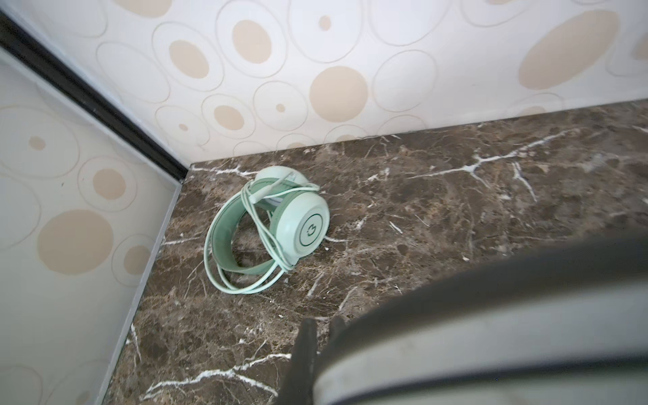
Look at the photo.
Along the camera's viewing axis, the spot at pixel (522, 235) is 32.3 cm out.
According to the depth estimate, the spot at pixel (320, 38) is 33.0 cm from the camera.
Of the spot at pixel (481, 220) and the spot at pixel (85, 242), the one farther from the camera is the spot at pixel (85, 242).
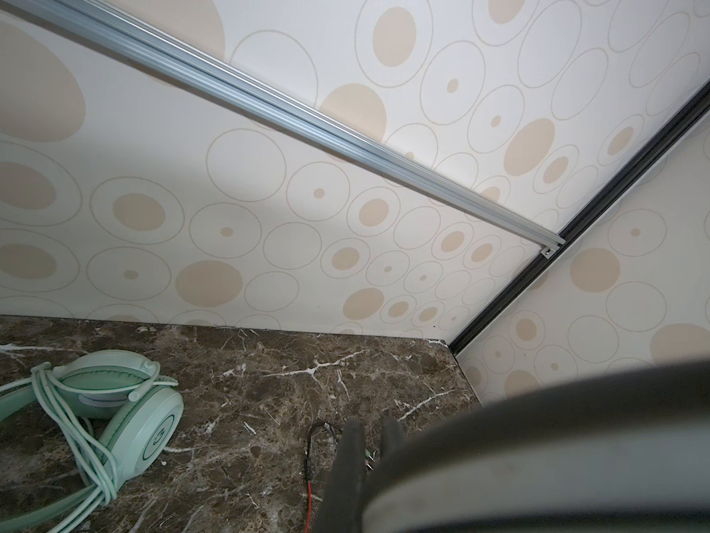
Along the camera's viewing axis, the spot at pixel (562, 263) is 76.8 cm out.
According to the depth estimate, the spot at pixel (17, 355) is 43.1 cm from the camera.
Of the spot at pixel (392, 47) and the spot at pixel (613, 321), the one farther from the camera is the spot at pixel (613, 321).
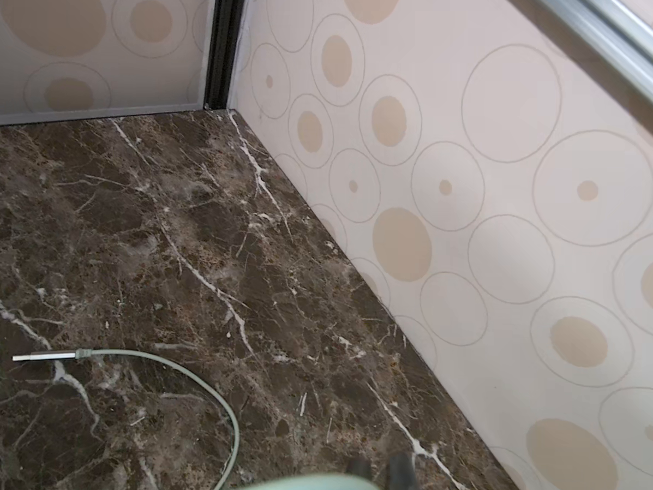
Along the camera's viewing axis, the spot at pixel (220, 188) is 59.0 cm out.
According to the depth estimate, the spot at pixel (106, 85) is 63.1 cm from the camera.
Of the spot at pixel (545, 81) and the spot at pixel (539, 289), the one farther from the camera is the spot at pixel (539, 289).
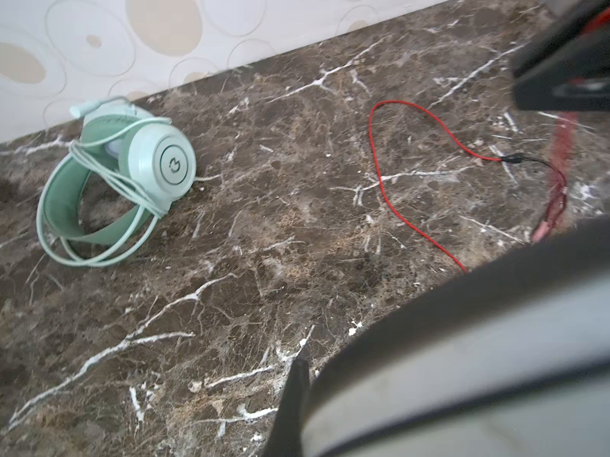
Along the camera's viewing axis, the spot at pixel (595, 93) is 10.3 cm out.
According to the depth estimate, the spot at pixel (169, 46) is 44.2 cm from the camera.
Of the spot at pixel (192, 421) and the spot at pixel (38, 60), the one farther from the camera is the spot at pixel (38, 60).
